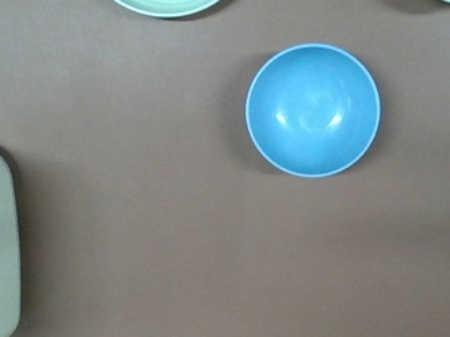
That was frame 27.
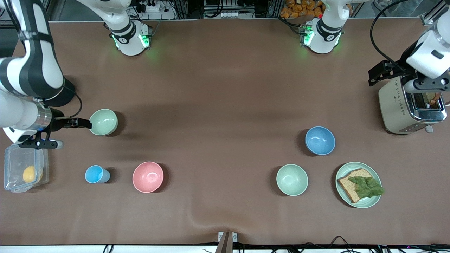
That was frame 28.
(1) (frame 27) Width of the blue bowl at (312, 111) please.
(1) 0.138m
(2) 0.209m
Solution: 1
